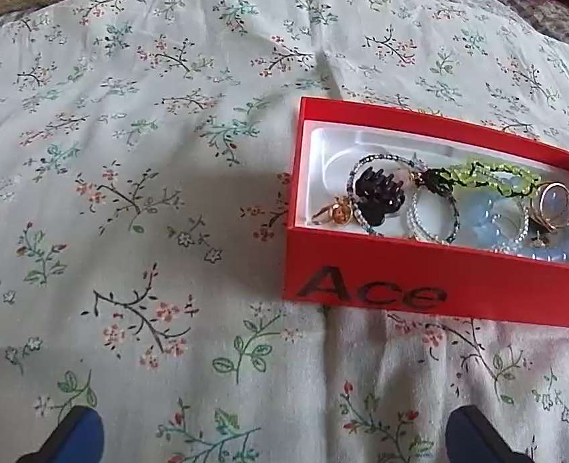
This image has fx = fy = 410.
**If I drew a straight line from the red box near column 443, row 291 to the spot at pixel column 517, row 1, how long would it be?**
28.7 inches

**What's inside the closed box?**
The box is actually open, and it holds beaded jewelry and rings.

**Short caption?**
Jewelry on a floral cloth

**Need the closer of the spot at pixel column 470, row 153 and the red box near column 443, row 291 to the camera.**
The red box near column 443, row 291

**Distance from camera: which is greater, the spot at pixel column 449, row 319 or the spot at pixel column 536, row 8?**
The spot at pixel column 536, row 8

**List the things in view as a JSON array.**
["box", "beaded jewelry", "rings", "floral cloth", "gripper fingers"]

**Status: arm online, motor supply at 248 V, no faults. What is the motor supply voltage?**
248 V

